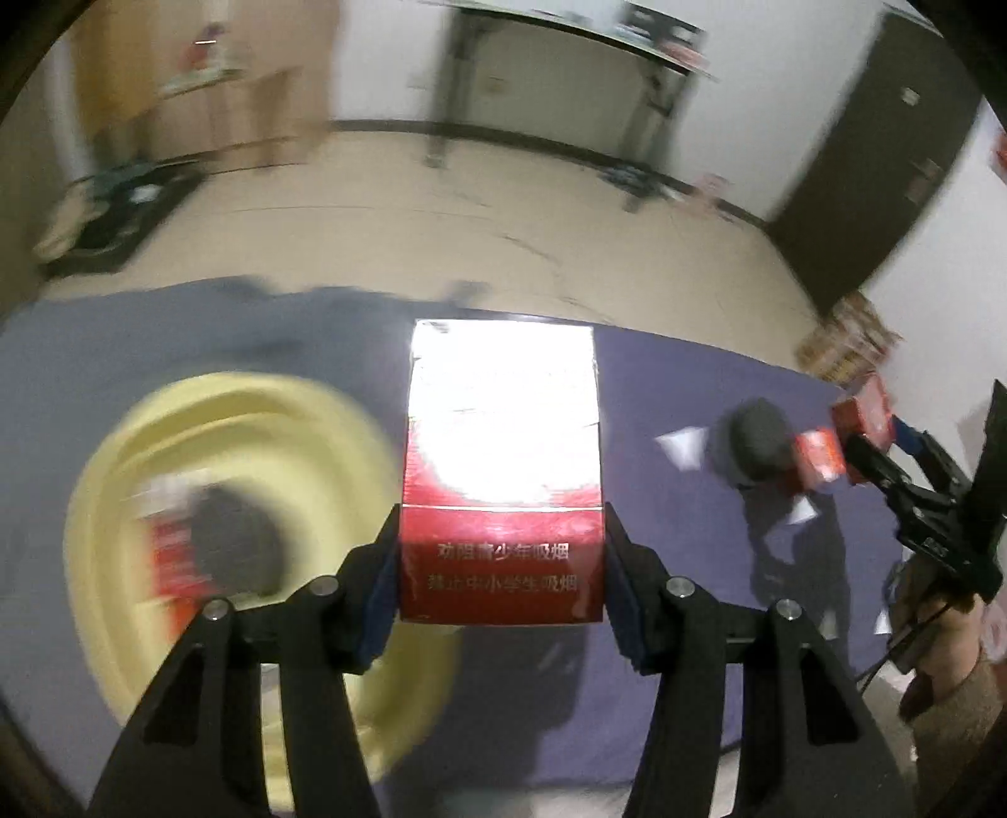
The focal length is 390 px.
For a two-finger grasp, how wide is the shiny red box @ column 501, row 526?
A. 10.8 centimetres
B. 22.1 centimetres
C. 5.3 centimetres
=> C.
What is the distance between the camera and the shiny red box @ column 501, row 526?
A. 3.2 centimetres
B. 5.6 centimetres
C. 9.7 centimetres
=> C.
